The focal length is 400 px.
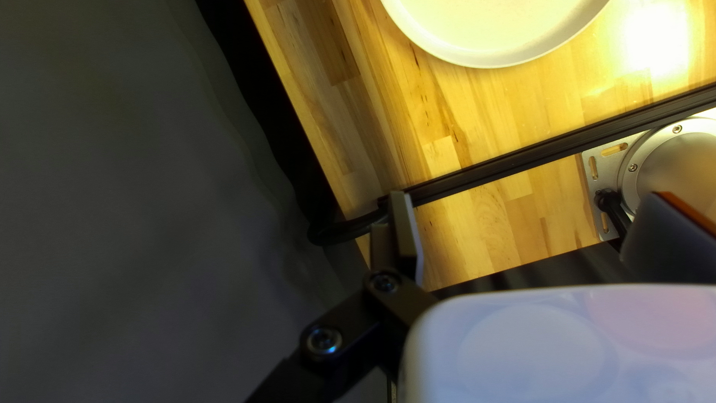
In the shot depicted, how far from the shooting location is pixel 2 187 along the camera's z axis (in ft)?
0.898

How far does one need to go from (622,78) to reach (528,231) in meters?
0.196

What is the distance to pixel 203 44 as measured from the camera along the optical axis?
0.513 meters

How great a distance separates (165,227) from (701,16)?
565 mm

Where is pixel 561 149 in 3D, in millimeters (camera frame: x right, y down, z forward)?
(229, -66, 446)

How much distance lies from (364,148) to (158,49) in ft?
0.838

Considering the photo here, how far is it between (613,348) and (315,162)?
0.473 meters

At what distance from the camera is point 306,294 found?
0.554m

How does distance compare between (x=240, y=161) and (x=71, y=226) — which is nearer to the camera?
(x=71, y=226)

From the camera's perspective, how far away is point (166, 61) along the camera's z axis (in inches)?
17.69

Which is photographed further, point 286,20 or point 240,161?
point 240,161

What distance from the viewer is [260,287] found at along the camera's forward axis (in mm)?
476

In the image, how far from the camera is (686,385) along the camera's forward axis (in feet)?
0.200

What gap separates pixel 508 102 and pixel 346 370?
0.409 m

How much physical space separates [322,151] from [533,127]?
0.794 feet

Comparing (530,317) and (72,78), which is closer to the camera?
(530,317)

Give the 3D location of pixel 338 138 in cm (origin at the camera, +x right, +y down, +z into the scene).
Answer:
(-2.3, -8.2, 46.1)

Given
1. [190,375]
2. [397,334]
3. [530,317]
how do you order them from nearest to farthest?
1. [530,317]
2. [397,334]
3. [190,375]

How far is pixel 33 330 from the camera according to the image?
0.872ft

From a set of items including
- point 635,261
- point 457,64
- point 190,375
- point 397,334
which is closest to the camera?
point 397,334

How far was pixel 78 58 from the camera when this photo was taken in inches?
13.93

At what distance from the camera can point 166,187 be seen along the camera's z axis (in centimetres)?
40.1

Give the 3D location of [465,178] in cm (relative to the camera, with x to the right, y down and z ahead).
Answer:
(12.6, -3.5, 46.6)
